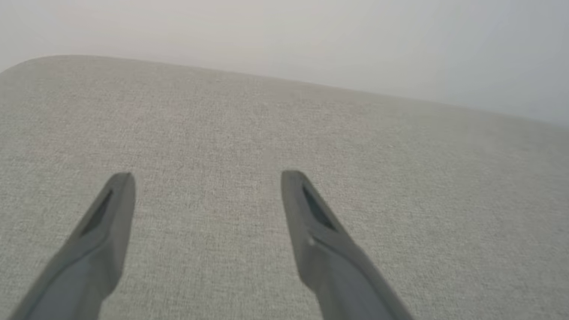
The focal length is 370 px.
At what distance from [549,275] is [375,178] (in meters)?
0.123

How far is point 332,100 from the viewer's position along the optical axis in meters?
0.405

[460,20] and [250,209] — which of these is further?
[460,20]

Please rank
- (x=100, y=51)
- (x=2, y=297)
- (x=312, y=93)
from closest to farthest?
1. (x=2, y=297)
2. (x=312, y=93)
3. (x=100, y=51)

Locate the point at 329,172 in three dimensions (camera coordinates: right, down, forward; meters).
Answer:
(0.034, 0.009, 0.311)

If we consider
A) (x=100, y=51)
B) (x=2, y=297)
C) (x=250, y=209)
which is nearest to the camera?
(x=2, y=297)

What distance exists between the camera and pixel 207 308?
0.696 ft

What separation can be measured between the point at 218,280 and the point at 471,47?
0.642 m

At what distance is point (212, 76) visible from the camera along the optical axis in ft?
1.351

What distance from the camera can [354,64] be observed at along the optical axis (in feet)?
2.187

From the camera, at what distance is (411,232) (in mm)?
283

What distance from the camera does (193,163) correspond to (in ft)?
0.947

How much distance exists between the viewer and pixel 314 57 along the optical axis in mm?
645

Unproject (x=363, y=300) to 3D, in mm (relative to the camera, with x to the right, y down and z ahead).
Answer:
(13, 24, 70)

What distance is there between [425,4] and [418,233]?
0.472m

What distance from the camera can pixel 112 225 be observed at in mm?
87

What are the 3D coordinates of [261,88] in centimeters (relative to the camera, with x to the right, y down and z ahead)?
(-2.5, -7.8, 40.2)

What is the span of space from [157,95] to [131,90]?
3.1 centimetres

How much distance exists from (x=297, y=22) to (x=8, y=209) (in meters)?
0.503

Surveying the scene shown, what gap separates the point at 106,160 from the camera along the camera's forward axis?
274 millimetres

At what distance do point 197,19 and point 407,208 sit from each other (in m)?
0.438

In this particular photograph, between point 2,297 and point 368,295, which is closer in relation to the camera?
point 368,295

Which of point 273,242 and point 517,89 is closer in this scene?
point 273,242
